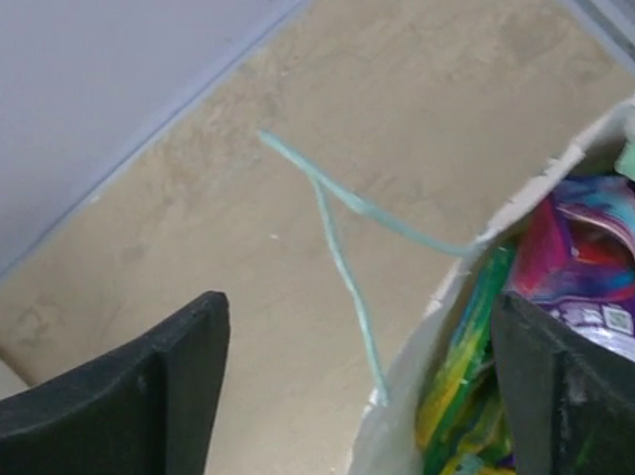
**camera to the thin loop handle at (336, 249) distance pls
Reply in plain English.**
478mm, roughly.

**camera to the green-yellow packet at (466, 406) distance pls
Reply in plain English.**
292mm, roughly.

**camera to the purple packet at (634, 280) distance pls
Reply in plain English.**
237mm, roughly.

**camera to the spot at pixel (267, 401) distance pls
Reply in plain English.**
488mm, roughly.

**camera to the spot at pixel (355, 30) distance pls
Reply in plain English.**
501mm, roughly.

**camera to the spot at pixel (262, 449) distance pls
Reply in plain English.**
484mm, roughly.

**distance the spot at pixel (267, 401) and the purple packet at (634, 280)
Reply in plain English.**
Close to 322mm.

